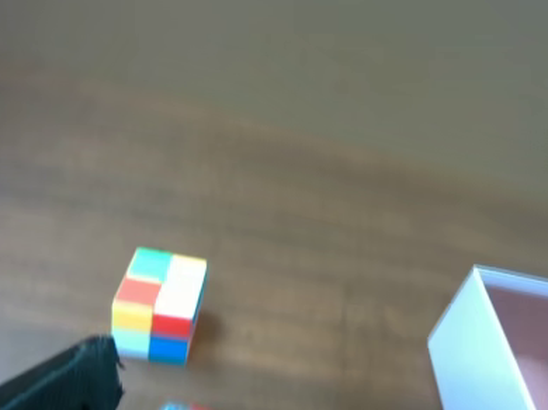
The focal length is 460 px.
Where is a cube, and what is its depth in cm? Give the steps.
Location: (159, 295)
Endpoints: (145, 359), (167, 251)
Apparent span = √((167 − 145)² + (359 − 251)²) = 110 px
Real span ≈ 7.2 cm
Depth = focal length × real span ÷ apparent span = 460 × 7.2 ÷ 110 = 30.1 cm
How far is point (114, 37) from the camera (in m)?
0.559
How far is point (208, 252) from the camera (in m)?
0.401
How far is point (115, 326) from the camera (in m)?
0.284
